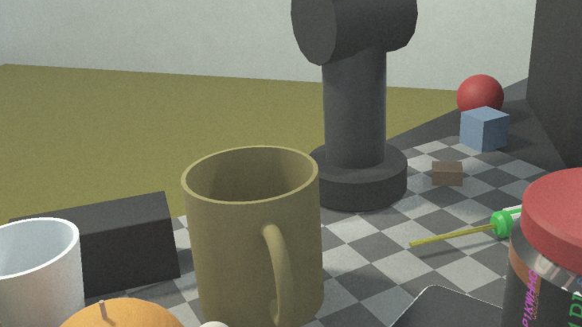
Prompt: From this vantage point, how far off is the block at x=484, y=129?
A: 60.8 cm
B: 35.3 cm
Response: A

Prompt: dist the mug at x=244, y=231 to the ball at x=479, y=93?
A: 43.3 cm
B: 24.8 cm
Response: A

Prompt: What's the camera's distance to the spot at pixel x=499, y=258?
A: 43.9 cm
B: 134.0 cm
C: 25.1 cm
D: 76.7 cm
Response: A

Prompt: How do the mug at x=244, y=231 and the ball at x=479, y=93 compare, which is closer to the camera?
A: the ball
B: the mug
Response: B

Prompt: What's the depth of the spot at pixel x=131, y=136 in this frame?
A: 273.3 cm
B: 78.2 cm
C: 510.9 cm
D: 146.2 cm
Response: A

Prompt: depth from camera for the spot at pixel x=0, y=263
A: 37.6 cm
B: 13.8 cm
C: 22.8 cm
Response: A

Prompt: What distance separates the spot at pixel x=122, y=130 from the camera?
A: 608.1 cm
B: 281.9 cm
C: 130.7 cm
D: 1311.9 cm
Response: B

